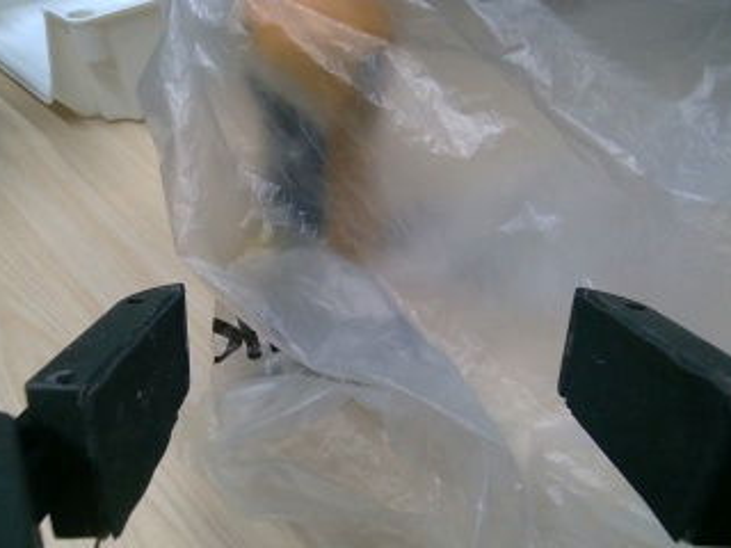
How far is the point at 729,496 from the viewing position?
0.222 feet

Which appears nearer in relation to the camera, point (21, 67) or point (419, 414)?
point (419, 414)

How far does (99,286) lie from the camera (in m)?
0.24

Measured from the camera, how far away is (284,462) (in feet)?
0.61

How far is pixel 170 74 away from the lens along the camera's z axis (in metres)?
0.16

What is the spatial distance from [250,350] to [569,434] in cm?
12.5

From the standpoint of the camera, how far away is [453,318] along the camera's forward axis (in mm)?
210

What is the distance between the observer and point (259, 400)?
198 millimetres

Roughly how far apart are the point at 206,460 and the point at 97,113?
0.906ft

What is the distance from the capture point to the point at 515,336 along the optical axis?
0.21 meters

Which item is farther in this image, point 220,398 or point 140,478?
point 220,398

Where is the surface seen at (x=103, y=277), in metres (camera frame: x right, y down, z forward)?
(-0.135, 0.002, 0.246)

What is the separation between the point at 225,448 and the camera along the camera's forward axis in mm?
188

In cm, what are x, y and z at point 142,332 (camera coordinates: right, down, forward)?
(-3.5, 0.9, 7.5)

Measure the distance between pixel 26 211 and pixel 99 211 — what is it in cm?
4.4

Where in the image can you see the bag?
(391, 284)

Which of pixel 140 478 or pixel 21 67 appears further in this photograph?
pixel 21 67

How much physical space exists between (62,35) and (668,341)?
1.122ft
